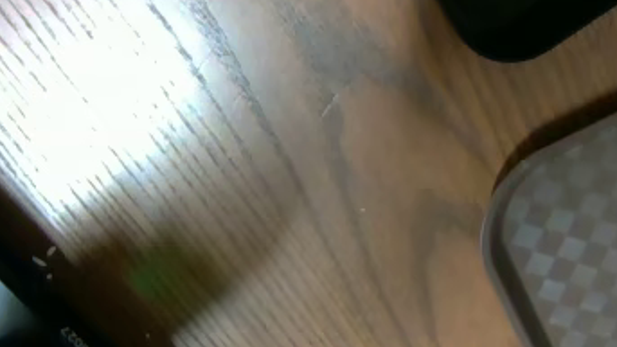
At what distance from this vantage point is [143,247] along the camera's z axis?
0.943ft

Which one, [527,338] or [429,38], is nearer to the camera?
[429,38]

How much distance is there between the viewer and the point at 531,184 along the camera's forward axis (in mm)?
264

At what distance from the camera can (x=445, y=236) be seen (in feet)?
0.919

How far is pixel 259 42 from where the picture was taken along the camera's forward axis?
0.252m

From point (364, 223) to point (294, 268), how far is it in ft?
0.137

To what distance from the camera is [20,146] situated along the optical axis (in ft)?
0.895

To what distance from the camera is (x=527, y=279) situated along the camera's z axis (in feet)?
0.935

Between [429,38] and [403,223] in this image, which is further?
[403,223]

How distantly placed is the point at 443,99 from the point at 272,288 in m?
0.124

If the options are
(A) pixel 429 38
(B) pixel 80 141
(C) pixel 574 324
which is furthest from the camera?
(C) pixel 574 324

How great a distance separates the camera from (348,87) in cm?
25.7

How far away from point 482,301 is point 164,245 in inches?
6.33

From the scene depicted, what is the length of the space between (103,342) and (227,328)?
5.9 centimetres

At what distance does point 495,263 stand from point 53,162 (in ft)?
0.693

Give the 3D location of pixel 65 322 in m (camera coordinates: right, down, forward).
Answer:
(-0.110, 0.069, 0.282)

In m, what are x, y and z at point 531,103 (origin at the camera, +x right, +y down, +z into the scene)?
(0.101, -0.032, 0.256)

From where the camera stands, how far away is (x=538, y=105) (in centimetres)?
25.6

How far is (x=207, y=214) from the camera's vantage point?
281 mm

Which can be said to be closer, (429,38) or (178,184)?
(429,38)

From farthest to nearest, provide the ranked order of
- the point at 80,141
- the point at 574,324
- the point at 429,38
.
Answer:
the point at 574,324 → the point at 80,141 → the point at 429,38

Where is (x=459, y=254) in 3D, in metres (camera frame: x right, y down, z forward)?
(0.076, 0.040, 0.283)

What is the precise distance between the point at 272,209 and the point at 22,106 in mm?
114
